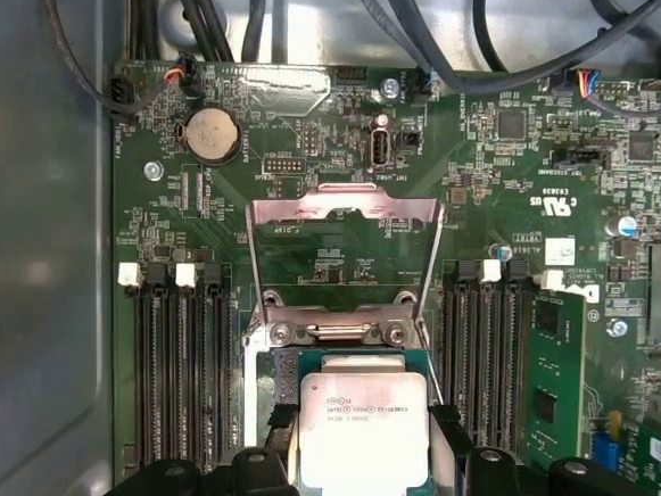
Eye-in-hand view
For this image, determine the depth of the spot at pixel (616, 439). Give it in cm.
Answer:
18.2
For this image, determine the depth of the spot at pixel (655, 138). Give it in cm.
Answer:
19.0
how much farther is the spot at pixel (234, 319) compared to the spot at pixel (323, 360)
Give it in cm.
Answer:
2.7
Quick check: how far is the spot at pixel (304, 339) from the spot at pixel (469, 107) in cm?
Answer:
11.7
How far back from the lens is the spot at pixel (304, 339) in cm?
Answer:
17.9
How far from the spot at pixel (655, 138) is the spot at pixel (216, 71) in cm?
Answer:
18.8
